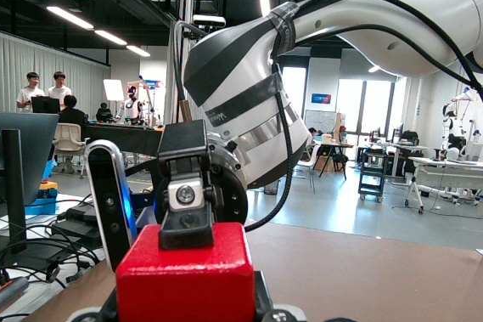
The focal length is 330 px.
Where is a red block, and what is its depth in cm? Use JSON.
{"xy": [186, 301], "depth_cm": 11.1}
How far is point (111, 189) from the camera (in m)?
0.270
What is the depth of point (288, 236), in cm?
118.7
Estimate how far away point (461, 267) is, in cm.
102.5
